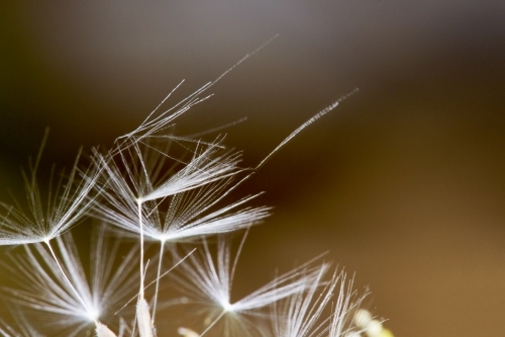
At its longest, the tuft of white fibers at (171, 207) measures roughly 13 millimetres.
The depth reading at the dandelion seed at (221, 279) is 60 millimetres.
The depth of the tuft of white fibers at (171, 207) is 58 millimetres.
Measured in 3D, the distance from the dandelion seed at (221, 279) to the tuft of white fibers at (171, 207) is 7 millimetres.
